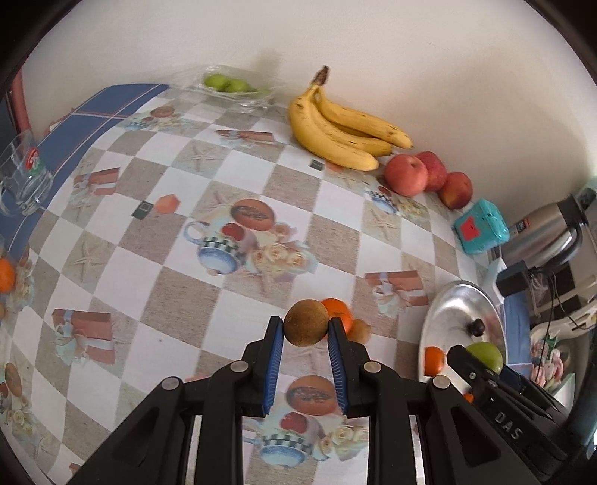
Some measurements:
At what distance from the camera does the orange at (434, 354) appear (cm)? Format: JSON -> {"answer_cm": 21.0}
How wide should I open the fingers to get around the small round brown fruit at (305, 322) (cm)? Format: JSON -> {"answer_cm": 2.2}
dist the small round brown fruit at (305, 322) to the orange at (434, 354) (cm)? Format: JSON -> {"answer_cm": 19.2}
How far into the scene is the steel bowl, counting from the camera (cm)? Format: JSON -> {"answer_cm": 28.1}
